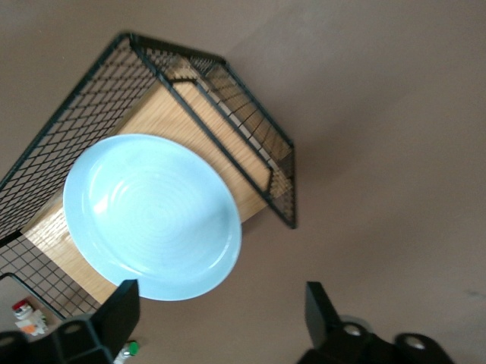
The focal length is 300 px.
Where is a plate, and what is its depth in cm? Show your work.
Location: (153, 218)
Endpoints: (68, 175), (236, 259)
Size in the image = √((236 − 68)² + (259 − 175)²) = 188 px
Physical size ≈ 17.3 cm
Distance = focal length × physical size ÷ size in the image = 300 × 17.3 ÷ 188 = 27.6 cm
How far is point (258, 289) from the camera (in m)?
0.524
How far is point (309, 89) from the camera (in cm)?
39.6
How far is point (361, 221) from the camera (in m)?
0.450
